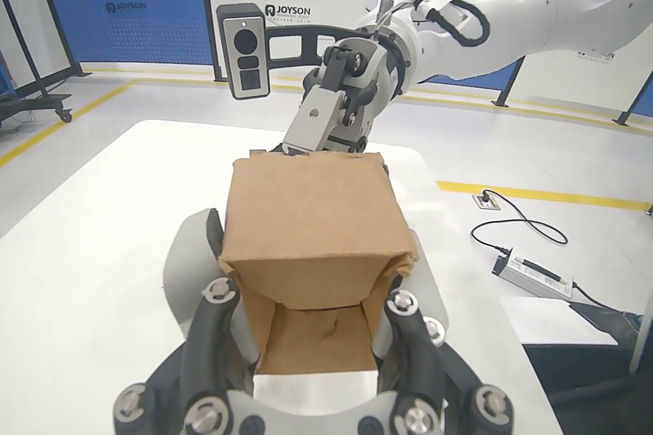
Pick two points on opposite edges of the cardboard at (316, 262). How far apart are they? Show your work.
Real span ≈ 6.7 cm
Edge pixels: (220, 262), (413, 263)
Span in pixels = √((413 − 220)² + (263 − 262)²) = 193 px
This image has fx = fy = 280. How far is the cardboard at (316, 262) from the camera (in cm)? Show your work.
Depth = focal length × real span / span in pixels = 280 × 6.7 / 193 = 9.7 cm
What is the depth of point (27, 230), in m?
0.322
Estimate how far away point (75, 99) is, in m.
2.254
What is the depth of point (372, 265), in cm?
9.9
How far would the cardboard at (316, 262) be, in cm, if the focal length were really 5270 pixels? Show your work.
Depth = focal length × real span / span in pixels = 5270 × 6.7 / 193 = 182.9 cm
